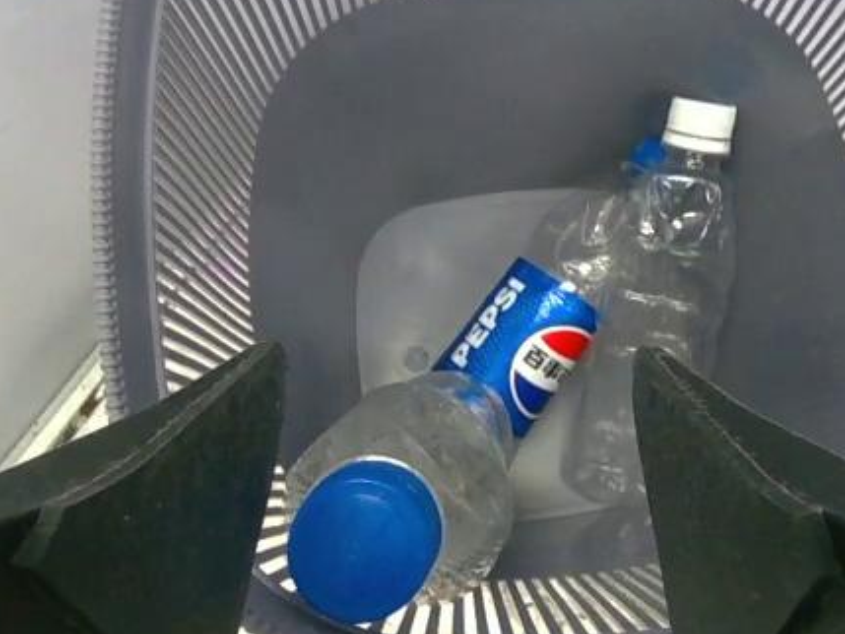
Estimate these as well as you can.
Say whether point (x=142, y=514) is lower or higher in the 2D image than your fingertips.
lower

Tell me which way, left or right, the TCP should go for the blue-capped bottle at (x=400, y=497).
left

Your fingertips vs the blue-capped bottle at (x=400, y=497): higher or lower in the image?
higher

